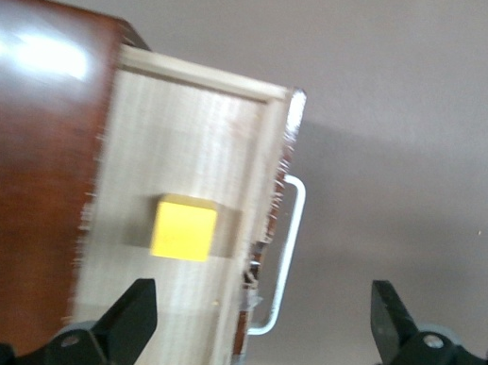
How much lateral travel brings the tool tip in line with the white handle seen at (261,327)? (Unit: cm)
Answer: 2.6 cm to the left
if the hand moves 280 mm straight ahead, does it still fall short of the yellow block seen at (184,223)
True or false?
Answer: false
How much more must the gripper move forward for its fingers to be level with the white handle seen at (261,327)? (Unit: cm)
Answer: around 33.9 cm
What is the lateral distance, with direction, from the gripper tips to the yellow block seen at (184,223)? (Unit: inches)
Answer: 3.2 in to the left
